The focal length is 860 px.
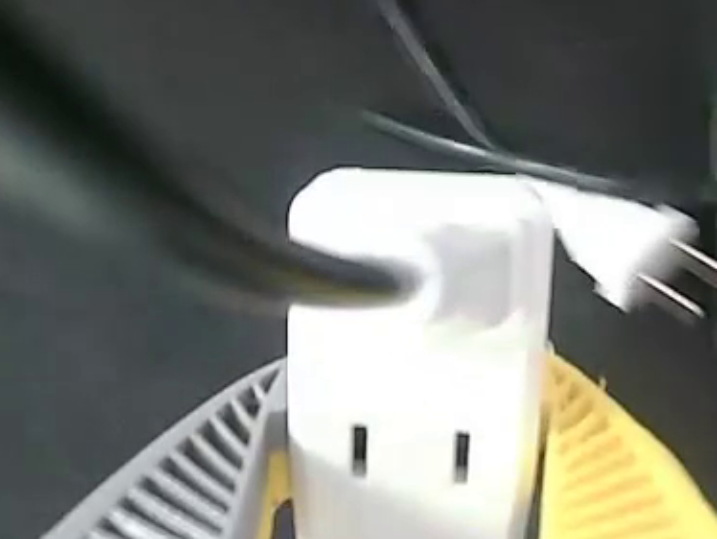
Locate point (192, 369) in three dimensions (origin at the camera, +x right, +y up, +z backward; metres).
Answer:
(-0.054, -0.033, -0.286)

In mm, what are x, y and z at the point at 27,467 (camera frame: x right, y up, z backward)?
(-117, -70, -314)

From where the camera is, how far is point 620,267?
0.693 ft

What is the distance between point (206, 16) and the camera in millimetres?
295

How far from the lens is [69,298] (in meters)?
0.316

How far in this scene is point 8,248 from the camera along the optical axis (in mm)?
336

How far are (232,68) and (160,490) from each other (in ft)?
0.693

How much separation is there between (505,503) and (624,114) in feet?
0.460

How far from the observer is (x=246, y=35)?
287mm

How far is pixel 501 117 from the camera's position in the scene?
24.1cm

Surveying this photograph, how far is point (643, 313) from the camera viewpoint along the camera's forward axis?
0.215m

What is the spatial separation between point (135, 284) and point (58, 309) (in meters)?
0.036

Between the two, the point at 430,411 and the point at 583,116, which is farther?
the point at 583,116

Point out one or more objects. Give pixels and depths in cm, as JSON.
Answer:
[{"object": "white socket", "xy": [413, 434], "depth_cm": 11.3}]

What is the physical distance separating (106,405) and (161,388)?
0.025 meters

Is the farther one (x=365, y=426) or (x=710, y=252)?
(x=710, y=252)

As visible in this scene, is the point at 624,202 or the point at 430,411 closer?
the point at 430,411

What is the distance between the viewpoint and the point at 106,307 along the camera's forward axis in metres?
0.307
